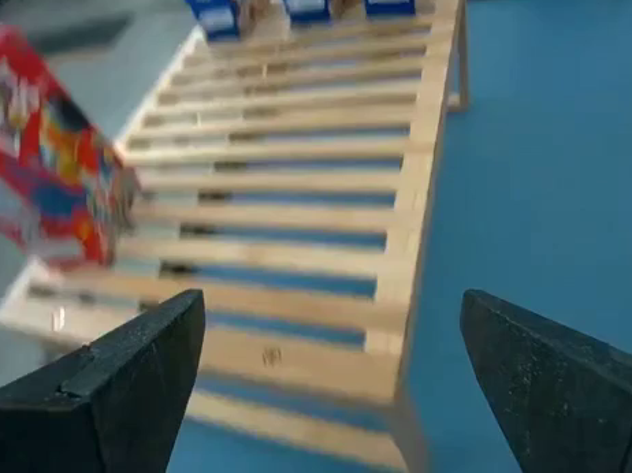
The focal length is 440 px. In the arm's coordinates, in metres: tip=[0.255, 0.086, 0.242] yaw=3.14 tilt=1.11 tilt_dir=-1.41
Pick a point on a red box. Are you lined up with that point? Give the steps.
Red box: pixel (3, 144)
Going straight down, the gripper lands: below the picture
Error right in the picture: about -0.153 m
Error up in the picture: about 0.115 m
Picture right, in the arm's axes = (cos(yaw), sin(yaw)) = (cos(3.14), sin(3.14)) = (-1.000, 0.002)
Picture up, in the arm's axes = (-sin(yaw), cos(yaw)) = (-0.002, -1.000)
Move = error right * picture right + error up * picture up = -0.153 * (-1.000, 0.002) + 0.115 * (-0.002, -1.000) = (0.153, -0.115) m
Goal = tip + move = (0.255, 0.086) + (0.153, -0.115) = (0.408, -0.029) m
Distance to move = sqrt(0.153^2 + (-0.115)^2) = 0.191 m
Lined up (within 0.02 m)? 0.191 >= 0.02, so no
